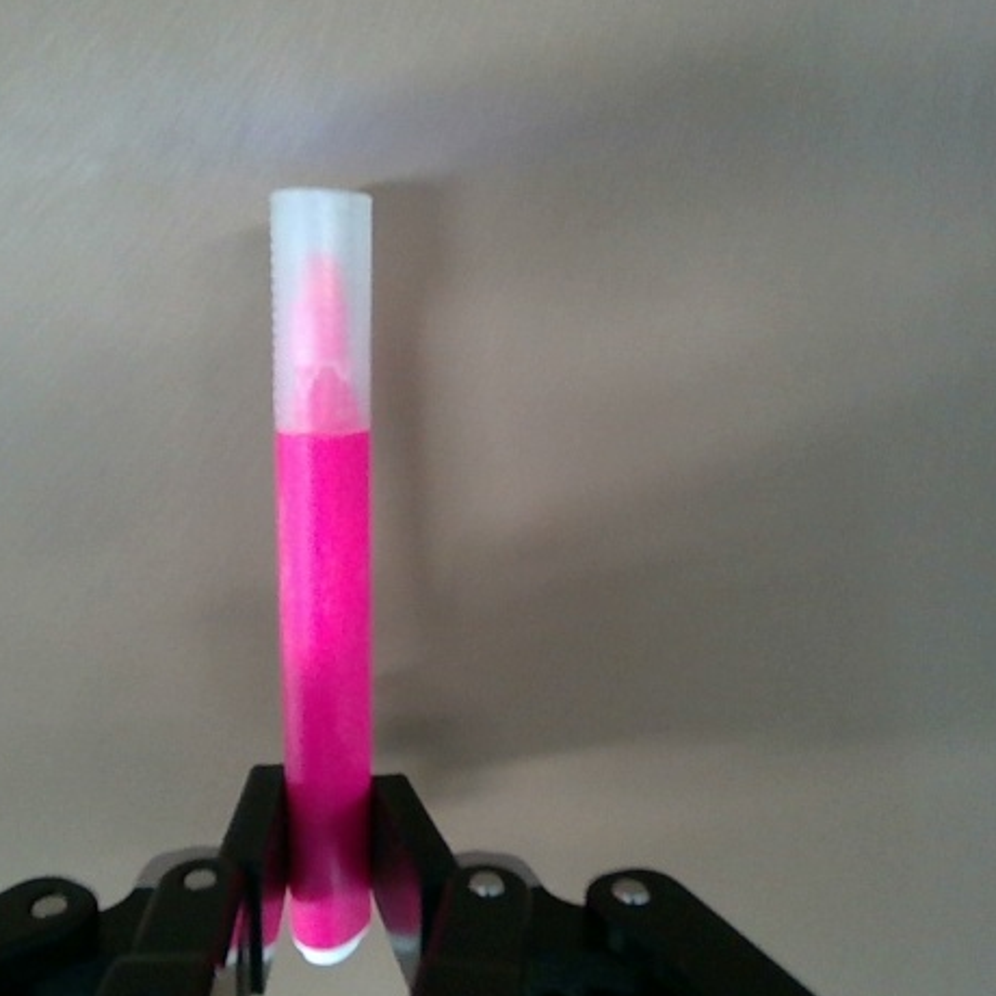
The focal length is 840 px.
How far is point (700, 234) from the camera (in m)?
0.139
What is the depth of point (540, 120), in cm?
13.4
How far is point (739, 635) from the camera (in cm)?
16.7
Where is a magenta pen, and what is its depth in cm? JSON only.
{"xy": [323, 555], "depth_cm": 13.0}
